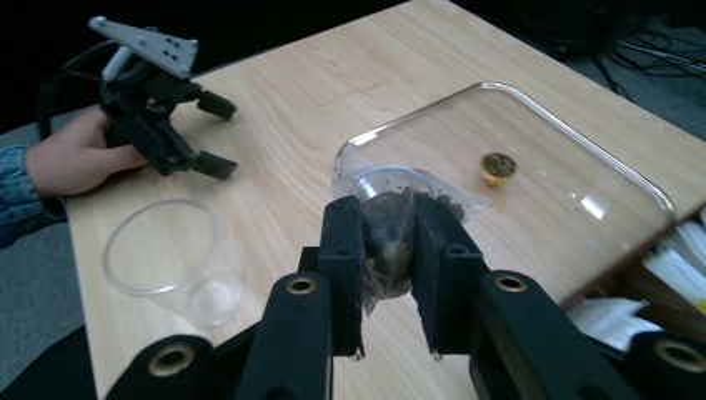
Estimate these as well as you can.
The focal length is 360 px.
the spot at pixel (530,230) observed depth: 327 mm
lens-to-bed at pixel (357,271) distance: not in this picture
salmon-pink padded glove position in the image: not in view
the spot at pixel (651,49) depth estimate: 1562 mm
